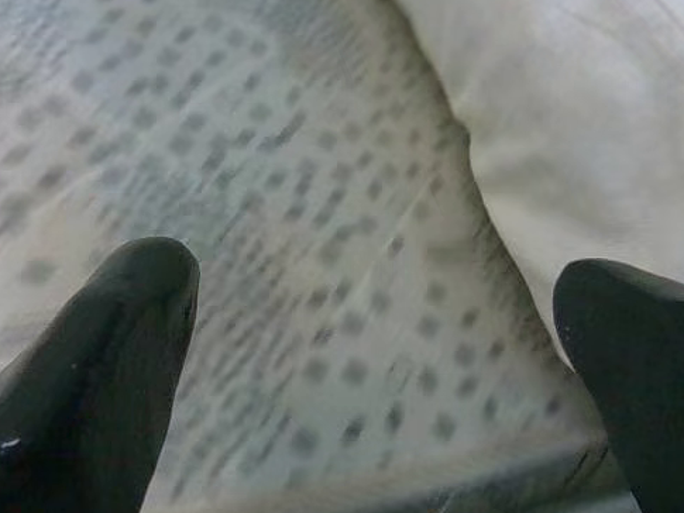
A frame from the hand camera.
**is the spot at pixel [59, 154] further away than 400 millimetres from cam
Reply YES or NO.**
NO

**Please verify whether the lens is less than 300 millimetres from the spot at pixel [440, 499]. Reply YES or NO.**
YES

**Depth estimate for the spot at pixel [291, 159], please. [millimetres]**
From where the picture was taken, the spot at pixel [291, 159] is about 245 millimetres away.

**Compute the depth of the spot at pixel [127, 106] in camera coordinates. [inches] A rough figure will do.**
The spot at pixel [127, 106] lies at roughly 9 inches from the camera.

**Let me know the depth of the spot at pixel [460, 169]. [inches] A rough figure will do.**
From the lens, the spot at pixel [460, 169] is about 11 inches away.

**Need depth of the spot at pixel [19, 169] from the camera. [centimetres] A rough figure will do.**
The spot at pixel [19, 169] sits 20 centimetres from the camera.

